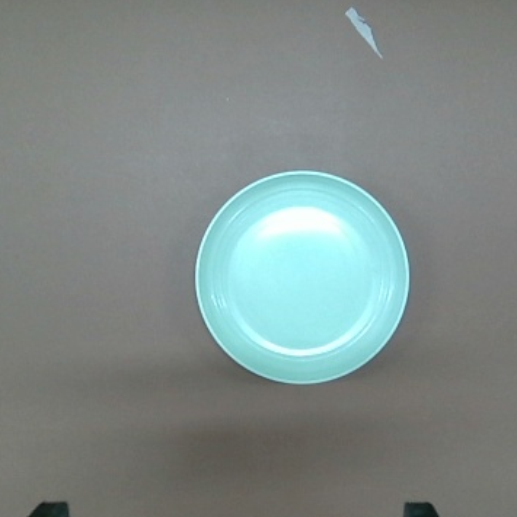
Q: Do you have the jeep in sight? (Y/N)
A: N
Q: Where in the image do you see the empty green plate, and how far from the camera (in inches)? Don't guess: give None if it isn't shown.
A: x=302, y=277, 21 inches
